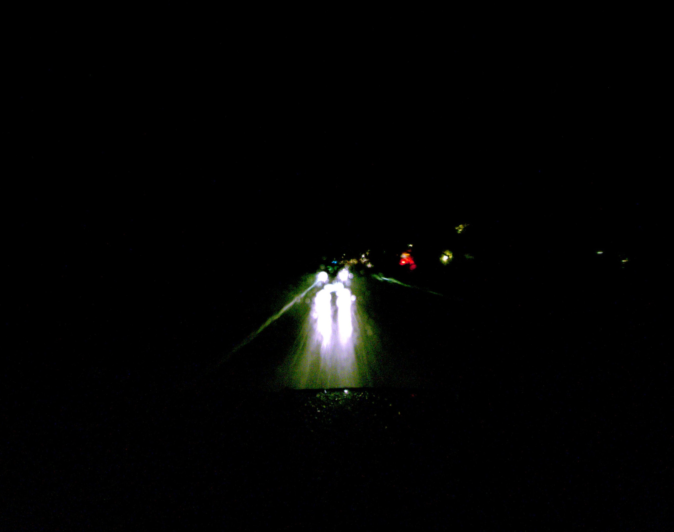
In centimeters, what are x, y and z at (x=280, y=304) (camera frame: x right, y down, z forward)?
(-232, 159, 978)

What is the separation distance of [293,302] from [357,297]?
3311mm

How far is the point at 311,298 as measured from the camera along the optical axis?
40.4 feet

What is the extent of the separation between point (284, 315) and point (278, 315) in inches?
25.9

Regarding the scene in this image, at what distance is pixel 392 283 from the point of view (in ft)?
61.0

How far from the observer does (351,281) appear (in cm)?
2225

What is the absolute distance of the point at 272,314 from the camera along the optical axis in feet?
24.8

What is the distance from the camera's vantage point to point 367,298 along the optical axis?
1137cm

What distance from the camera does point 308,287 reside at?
17506mm

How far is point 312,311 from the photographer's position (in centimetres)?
875

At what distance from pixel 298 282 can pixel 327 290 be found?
422 cm

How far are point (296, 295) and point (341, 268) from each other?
23.0ft

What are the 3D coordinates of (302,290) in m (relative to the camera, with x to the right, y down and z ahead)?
(-2.22, 1.54, 15.44)

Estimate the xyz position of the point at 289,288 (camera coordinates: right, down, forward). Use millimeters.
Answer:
(-3004, 1405, 15128)

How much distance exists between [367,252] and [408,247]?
134 feet

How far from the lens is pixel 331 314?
810cm

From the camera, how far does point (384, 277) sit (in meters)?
23.9

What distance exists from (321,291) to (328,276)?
151 cm
